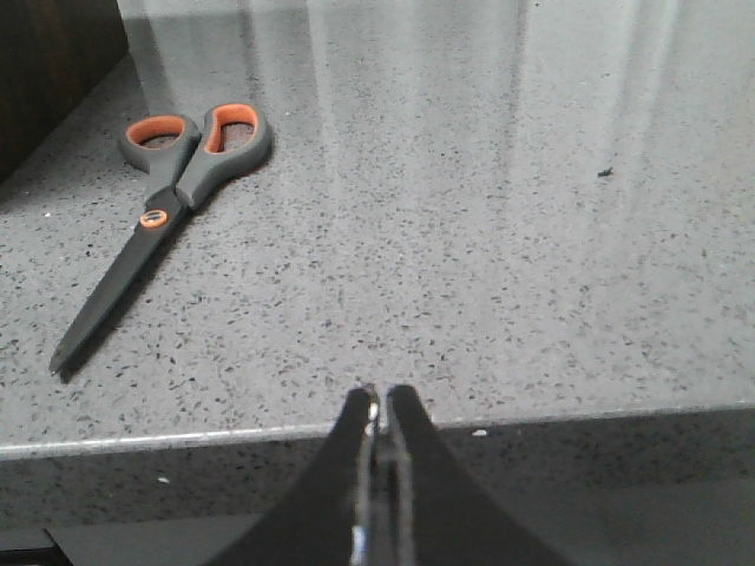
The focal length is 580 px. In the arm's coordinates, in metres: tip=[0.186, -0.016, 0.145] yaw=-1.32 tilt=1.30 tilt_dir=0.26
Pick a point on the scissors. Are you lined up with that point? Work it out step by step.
Scissors: pixel (184, 171)
Going straight down, the gripper lands at: (395, 530)
Error right in the picture ≈ -0.093 m
Error up in the picture ≈ 0.179 m
Picture right, in the arm's axes = (cos(yaw), sin(yaw)) = (cos(-1.32), sin(-1.32)) = (0.248, -0.969)
Picture up, in the arm's axes = (-sin(yaw), cos(yaw)) = (0.969, 0.248)
Move = error right * picture right + error up * picture up = -0.093 * (0.248, -0.969) + 0.179 * (0.969, 0.248) = (0.150, 0.135) m
Goal = tip + move = (0.186, -0.016) + (0.150, 0.135) = (0.336, 0.119) m
Length of the move = sqrt(0.150^2 + 0.135^2) = 0.202 m
Lined up (within 0.02 m)? 0.202 >= 0.02, so no
